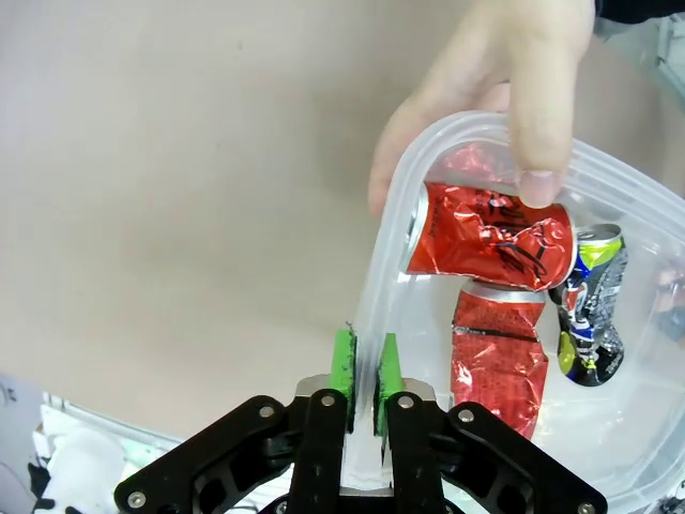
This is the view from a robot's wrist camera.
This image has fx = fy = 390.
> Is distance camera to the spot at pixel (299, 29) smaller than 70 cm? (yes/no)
yes
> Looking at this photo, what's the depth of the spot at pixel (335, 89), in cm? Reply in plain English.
The spot at pixel (335, 89) appears at a camera distance of 33.6 cm.
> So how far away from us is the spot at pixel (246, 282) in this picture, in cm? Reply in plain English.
Measured from the camera, the spot at pixel (246, 282) is 36.1 cm away.
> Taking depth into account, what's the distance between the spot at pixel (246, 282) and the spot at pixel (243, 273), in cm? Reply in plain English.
The actual distance between the spot at pixel (246, 282) and the spot at pixel (243, 273) is close to 0.9 cm.
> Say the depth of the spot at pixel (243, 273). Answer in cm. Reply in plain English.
The spot at pixel (243, 273) sits 35.9 cm from the camera.
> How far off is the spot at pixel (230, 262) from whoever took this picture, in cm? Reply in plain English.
The range from the camera to the spot at pixel (230, 262) is 35.3 cm.
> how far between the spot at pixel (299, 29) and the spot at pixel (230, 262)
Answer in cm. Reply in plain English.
A string stretched from the spot at pixel (299, 29) to the spot at pixel (230, 262) would measure 22.8 cm.
